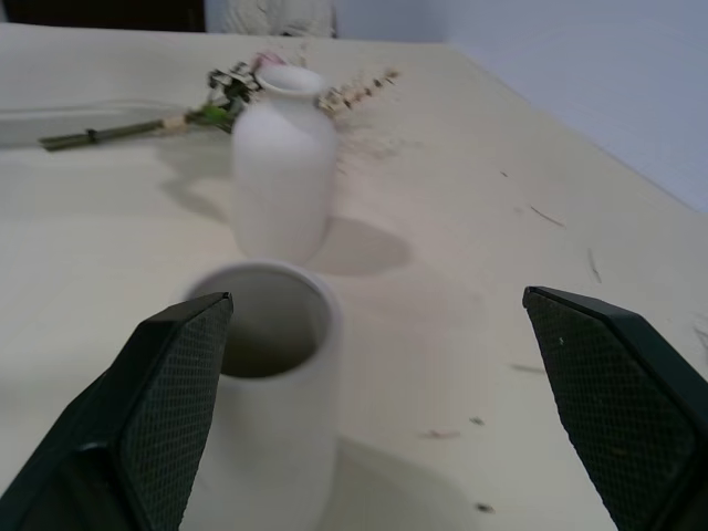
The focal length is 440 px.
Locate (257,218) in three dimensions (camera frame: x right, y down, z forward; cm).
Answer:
(-6.9, -3.5, 33.0)

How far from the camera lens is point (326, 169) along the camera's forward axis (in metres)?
0.319

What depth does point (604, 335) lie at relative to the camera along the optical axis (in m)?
0.073

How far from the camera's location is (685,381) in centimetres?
6.2

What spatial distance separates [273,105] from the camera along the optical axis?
288mm

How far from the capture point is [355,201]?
0.422 m

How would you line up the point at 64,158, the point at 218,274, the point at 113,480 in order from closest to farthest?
the point at 113,480 < the point at 218,274 < the point at 64,158

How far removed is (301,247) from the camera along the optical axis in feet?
1.139

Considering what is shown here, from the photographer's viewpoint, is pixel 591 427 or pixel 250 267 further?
pixel 250 267

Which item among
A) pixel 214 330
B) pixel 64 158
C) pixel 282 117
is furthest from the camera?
pixel 64 158

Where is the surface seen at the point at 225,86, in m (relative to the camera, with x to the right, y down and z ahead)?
(-0.121, -0.176, 0.427)

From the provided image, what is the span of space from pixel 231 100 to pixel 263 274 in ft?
1.059

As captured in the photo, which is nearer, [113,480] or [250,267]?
[113,480]

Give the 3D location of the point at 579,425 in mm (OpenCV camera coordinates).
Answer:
(43, 30, 81)

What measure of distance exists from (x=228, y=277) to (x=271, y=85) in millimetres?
165

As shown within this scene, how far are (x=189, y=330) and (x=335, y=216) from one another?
12.88 inches

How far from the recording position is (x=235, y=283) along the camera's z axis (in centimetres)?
16.6

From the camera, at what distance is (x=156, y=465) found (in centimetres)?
6.4

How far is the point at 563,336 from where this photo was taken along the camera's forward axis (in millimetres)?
87

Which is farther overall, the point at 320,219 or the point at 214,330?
the point at 320,219

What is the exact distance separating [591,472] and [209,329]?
7.7 cm

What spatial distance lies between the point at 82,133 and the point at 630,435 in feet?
1.720
